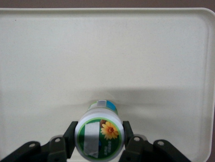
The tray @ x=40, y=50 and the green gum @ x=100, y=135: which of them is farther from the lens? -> the tray
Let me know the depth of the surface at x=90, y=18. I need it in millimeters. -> Somewhere near 210 mm.
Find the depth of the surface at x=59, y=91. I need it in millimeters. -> I'd say 221 mm.
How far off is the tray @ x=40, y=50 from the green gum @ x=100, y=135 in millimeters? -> About 171 mm.
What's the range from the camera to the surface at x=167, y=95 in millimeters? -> It's 224 mm away.
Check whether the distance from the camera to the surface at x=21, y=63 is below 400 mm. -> Yep.
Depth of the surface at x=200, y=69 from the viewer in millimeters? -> The camera is 219 mm from the surface at x=200, y=69.
